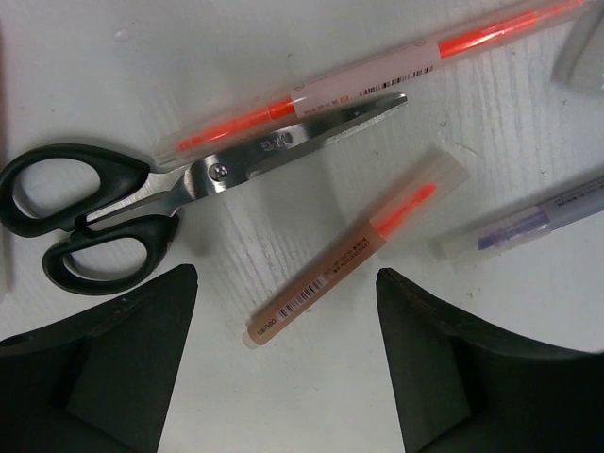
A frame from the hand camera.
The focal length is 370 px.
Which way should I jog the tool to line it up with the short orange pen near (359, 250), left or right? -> right
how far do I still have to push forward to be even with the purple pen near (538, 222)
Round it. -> 0.01 m
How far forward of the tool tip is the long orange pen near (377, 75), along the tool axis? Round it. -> 0.03 m
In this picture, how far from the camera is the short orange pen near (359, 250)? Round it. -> 0.14 m
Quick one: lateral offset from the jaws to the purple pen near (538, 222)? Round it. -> 0.10 m to the right
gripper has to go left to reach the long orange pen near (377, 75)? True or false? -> false
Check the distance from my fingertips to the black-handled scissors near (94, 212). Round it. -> 0.08 m
